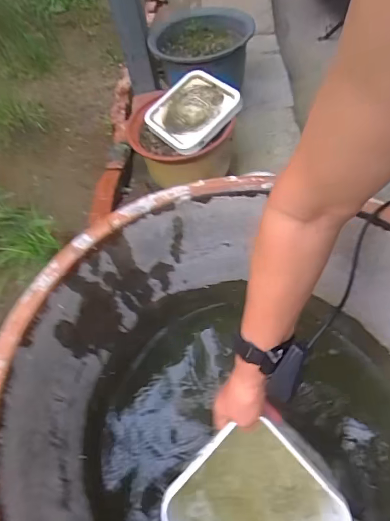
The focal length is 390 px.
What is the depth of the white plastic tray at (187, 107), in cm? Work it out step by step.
Opposite edges: (164, 142), (224, 83)
Physical size ≈ 21.5 cm
Apparent size = √((224 − 164)² + (142 − 83)²) = 84 px
Depth = focal length × physical size / apparent size = 390 × 21.5 / 84 = 99.8 cm
